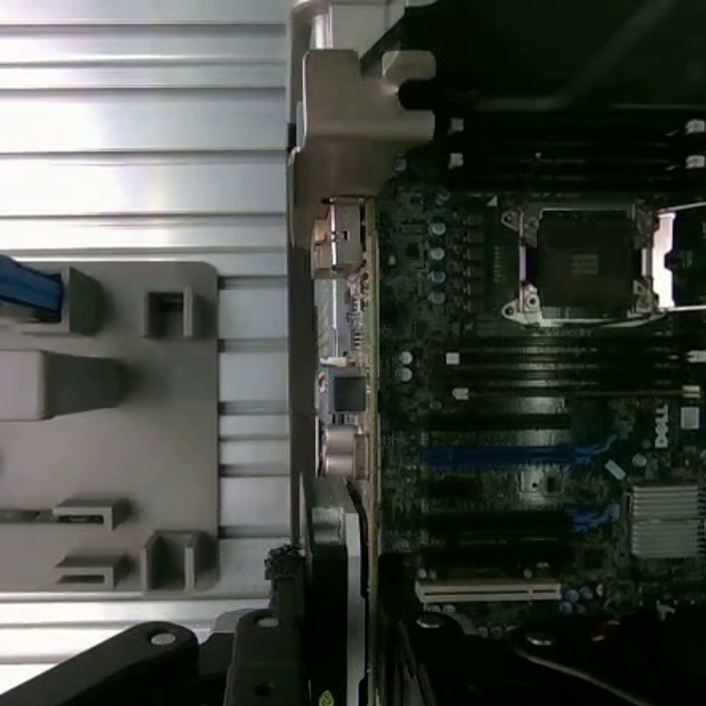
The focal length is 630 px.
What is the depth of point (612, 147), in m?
0.38
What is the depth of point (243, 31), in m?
0.39
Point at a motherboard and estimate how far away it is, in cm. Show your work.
Position in the image: (587, 311)
Endpoints: (588, 133), (588, 612)
Apparent size = 612 - 133 = 479 px
Actual size ≈ 29.5 cm
Depth = focal length * actual size / apparent size = 630 * 29.5 / 479 = 38.8 cm
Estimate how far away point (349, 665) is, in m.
0.13
